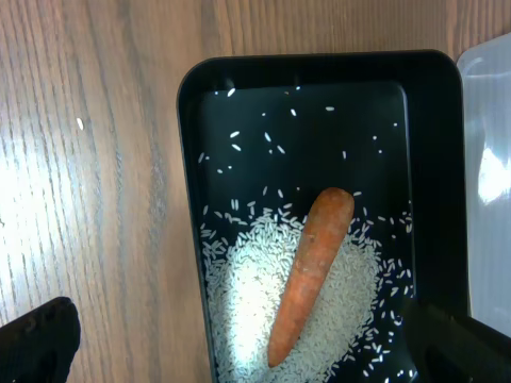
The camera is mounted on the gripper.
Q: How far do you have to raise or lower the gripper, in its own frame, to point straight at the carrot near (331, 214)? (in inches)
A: down: 1.5 in
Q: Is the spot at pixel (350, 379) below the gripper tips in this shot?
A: yes
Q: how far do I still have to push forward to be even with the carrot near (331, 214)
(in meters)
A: about 0.123 m
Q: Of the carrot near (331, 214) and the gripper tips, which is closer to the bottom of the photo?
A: the gripper tips
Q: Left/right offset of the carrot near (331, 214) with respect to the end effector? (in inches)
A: right: 2.4 in
